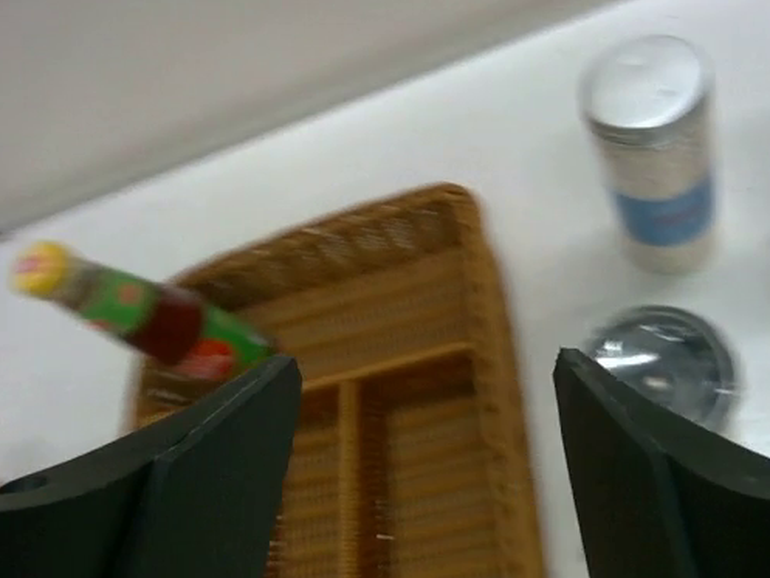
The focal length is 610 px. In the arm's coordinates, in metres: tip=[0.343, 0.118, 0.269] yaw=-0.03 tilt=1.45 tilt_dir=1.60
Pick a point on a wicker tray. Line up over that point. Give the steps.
Wicker tray: pixel (406, 549)
Going straight down, the gripper lands at: (627, 532)
Error right in the image ≈ -0.132 m
Error up in the image ≈ -0.001 m
Image right, in the arm's axes = (cos(yaw), sin(yaw)) = (cos(-0.03), sin(-0.03)) = (1.000, -0.030)
Image up, in the arm's axes = (-sin(yaw), cos(yaw)) = (0.030, 1.000)
Move = error right × image right + error up × image up = -0.132 × (1.000, -0.030) + (-0.001) × (0.030, 1.000) = (-0.132, 0.003) m
Goal = tip + move = (0.343, 0.118) + (-0.132, 0.003) = (0.211, 0.121) m
Length of the move = √((-0.132)² + 0.003²) = 0.132 m
Lined up before the move (within 0.02 m)? 0.132 ≥ 0.02, so no
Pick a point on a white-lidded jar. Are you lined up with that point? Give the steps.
White-lidded jar: pixel (645, 92)
Going straight down, the gripper lands at: (627, 532)
Error right in the image ≈ 0.066 m
Error up in the image ≈ 0.163 m
Image right, in the arm's axes = (cos(yaw), sin(yaw)) = (cos(-0.03), sin(-0.03)) = (1.000, -0.030)
Image up, in the arm's axes = (-sin(yaw), cos(yaw)) = (0.030, 1.000)
Move = error right × image right + error up × image up = 0.066 × (1.000, -0.030) + 0.163 × (0.030, 1.000) = (0.071, 0.161) m
Goal = tip + move = (0.343, 0.118) + (0.071, 0.161) = (0.414, 0.279) m
Length of the move = √(0.071² + 0.161²) = 0.176 m
Lined up (within 0.02 m)? 0.176 ≥ 0.02, so no
